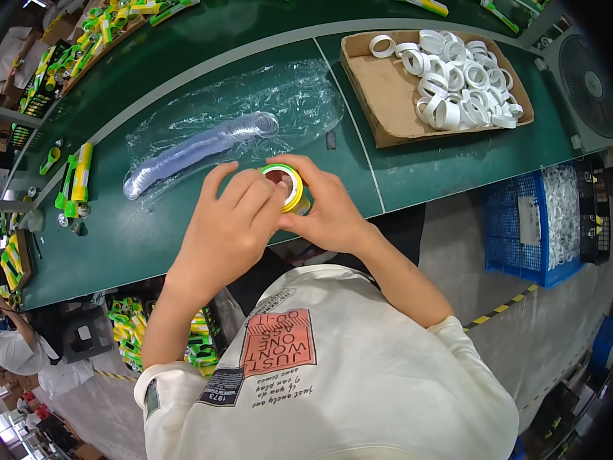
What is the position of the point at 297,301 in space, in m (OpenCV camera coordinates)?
(-0.015, 0.126, 0.403)

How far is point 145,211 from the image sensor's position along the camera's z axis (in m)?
0.415

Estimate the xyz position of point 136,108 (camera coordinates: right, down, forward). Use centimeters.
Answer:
(-41.4, -31.1, 41.7)

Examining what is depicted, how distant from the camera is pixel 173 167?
383mm

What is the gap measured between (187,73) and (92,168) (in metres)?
0.373

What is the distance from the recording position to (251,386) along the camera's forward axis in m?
0.214

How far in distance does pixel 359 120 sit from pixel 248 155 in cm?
20.9

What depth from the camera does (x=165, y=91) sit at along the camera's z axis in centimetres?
41.4

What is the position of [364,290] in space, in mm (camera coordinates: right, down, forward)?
(102, 104, 392)

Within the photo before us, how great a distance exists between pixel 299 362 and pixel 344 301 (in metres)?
0.134

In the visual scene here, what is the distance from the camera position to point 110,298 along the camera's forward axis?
1.166 meters

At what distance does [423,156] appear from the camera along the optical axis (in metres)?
0.383

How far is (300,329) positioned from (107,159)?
60.4 centimetres

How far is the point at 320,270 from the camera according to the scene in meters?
0.551

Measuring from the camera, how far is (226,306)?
45.51 inches

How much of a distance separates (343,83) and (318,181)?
28.2 centimetres

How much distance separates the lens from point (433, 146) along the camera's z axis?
37.9 cm

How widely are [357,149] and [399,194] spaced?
0.106 m
